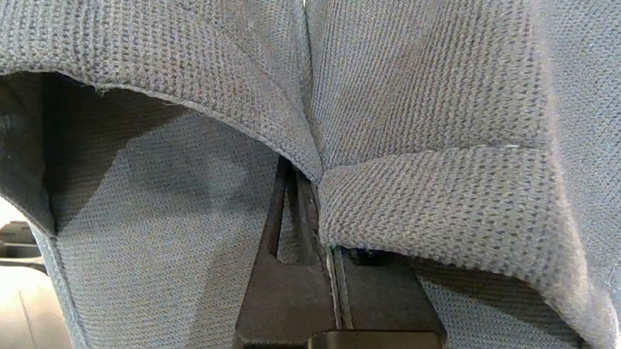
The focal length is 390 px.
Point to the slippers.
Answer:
(150, 51)

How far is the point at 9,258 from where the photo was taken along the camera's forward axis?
1.032 ft

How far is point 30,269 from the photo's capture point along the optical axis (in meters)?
0.311

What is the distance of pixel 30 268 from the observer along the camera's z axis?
0.311 metres

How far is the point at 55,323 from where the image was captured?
1.045ft

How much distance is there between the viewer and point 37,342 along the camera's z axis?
31.8 cm

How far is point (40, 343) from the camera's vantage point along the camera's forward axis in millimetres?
319
